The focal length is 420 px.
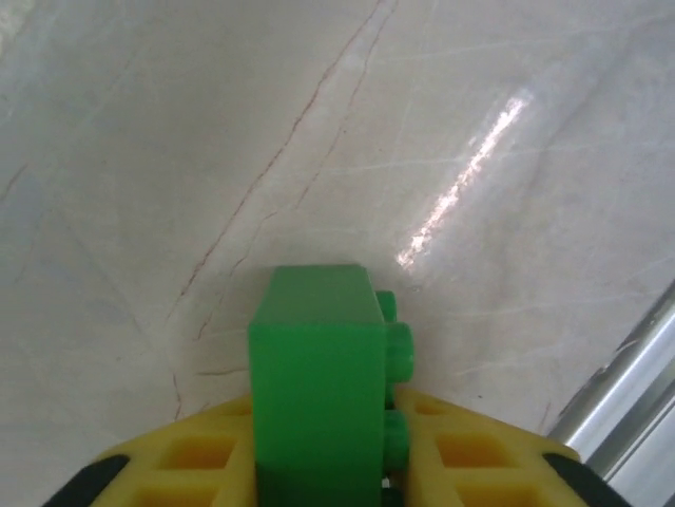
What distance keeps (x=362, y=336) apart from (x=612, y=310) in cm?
7.1

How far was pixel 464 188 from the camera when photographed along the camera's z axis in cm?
8.6

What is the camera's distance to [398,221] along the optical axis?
0.086 m

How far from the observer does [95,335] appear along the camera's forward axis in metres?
0.085

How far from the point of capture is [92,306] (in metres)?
0.084

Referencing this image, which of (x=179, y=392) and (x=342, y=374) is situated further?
(x=179, y=392)

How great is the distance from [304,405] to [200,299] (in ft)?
0.116

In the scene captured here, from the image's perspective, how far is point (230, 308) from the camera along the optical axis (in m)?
0.087

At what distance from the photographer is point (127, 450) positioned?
0.211ft

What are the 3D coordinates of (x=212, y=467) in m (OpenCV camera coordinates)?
(-0.021, 0.037, 0.071)

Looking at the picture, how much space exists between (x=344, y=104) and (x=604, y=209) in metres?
0.061

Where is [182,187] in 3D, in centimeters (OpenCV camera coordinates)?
(-2.9, -1.3, 8.0)

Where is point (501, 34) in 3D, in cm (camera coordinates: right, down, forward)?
(3.3, -4.3, 7.9)

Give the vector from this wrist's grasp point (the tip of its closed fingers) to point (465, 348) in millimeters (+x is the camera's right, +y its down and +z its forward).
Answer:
(30, -14, 2)

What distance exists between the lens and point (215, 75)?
7.6 cm

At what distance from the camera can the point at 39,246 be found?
80mm

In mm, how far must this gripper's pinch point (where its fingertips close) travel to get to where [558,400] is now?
55

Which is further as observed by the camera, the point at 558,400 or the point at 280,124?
the point at 558,400

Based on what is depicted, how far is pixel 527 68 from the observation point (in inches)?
3.21

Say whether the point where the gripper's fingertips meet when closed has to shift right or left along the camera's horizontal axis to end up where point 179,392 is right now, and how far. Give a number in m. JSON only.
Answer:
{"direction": "left", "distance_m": 0.034}

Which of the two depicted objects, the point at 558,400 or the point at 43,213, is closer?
the point at 43,213

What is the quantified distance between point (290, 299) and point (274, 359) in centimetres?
1.2

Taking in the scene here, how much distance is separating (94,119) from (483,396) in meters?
0.102
